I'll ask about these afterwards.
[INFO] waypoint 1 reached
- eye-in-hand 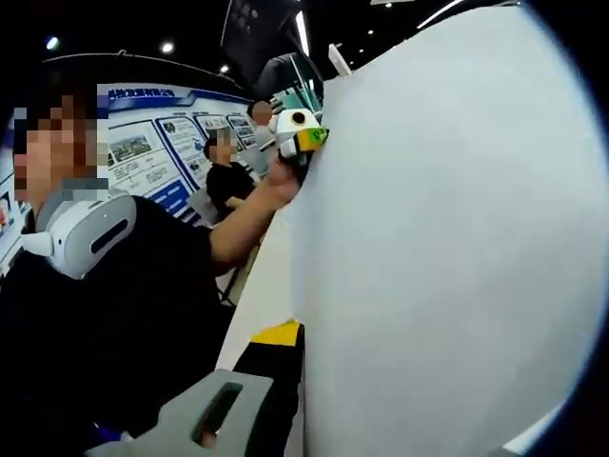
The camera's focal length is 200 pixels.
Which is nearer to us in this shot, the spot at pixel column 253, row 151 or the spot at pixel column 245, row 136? spot at pixel column 253, row 151
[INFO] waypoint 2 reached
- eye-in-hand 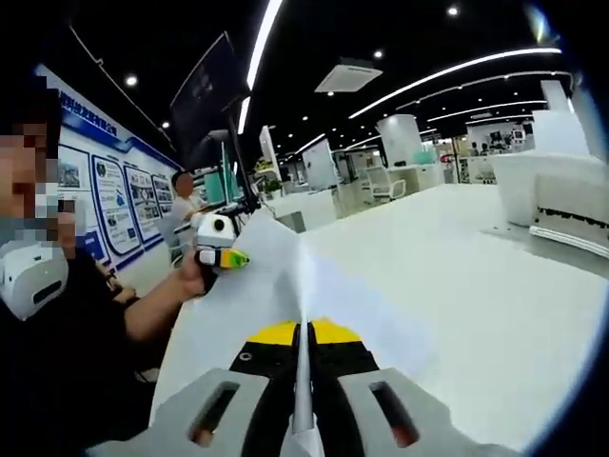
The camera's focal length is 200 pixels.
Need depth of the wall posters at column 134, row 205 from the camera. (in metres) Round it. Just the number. 1.9
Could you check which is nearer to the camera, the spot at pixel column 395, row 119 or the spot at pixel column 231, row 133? spot at pixel column 231, row 133
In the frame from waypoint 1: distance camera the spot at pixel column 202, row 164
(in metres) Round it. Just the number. 2.0
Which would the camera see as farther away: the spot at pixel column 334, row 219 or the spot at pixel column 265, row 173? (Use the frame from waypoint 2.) spot at pixel column 265, row 173
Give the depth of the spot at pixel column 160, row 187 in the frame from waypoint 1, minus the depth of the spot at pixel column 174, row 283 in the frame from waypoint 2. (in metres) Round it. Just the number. 1.0
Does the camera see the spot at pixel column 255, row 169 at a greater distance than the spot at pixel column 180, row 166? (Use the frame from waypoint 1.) Yes.
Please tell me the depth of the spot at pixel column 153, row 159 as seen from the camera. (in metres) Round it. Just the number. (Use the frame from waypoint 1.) 1.4
